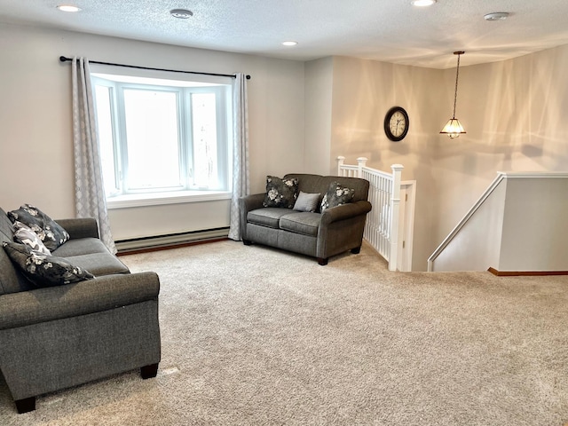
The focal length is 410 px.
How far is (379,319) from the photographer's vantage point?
10.2ft

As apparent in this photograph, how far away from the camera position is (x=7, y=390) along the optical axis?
2.24m

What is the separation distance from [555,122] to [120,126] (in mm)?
5289

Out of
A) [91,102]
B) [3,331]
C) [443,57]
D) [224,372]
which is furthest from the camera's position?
[443,57]

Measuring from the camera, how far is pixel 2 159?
405 cm

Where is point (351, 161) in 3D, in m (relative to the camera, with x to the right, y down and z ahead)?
(0.94, -0.73, 5.76)

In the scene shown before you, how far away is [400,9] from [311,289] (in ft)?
8.28

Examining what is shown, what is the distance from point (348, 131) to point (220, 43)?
2.04 m

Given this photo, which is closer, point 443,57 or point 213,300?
point 213,300

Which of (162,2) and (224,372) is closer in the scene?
(224,372)

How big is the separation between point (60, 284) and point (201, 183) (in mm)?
3743

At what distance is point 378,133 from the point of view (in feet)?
19.5

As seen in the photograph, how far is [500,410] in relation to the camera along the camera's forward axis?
82.7 inches

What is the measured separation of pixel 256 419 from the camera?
2025mm

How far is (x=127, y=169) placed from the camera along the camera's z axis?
17.1 ft

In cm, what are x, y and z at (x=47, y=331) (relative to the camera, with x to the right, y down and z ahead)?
(-115, 58, 199)

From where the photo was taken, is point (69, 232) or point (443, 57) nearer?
point (69, 232)

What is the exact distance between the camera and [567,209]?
407 cm

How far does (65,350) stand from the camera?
6.74 ft

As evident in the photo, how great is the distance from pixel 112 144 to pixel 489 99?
516 centimetres

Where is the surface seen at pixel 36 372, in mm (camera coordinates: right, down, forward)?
(-1217, 784, 2012)

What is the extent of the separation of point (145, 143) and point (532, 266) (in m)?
4.73

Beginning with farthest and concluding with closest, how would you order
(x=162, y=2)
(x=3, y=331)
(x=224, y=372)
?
(x=162, y=2), (x=224, y=372), (x=3, y=331)
